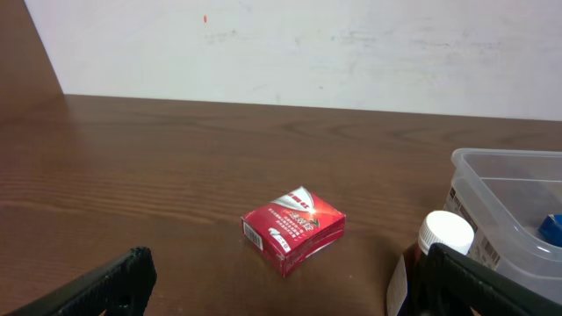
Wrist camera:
### How far apart sideways are the gripper tips and the small red box at 291,227, and in what direction?
Maybe 9 millimetres right.

### What's the horizontal offset of the bottle at 445,228 from the tool tip in this view?
Maybe 106 millimetres right.

### Would you say the container at 510,249 is left or right of the gripper?
Looks like right.

